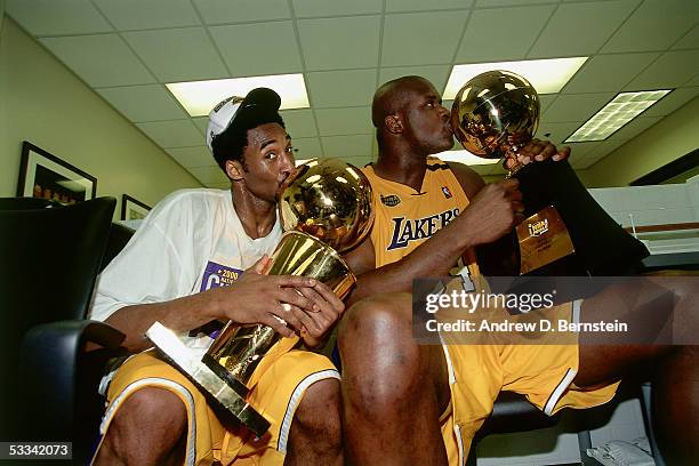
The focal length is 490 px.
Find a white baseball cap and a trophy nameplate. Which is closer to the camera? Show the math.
White baseball cap: pixel (240, 111), depth: about 134.7 cm
Trophy nameplate: pixel (543, 240), depth: about 101.6 cm
Comparison: 101.6 < 134.7
Answer: trophy nameplate
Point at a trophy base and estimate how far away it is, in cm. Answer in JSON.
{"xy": [206, 378], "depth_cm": 84.0}
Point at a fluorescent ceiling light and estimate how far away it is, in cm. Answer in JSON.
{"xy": [238, 87], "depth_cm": 403.8}
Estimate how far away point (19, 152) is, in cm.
318.5
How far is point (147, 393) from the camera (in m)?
0.904
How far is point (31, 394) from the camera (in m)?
0.791
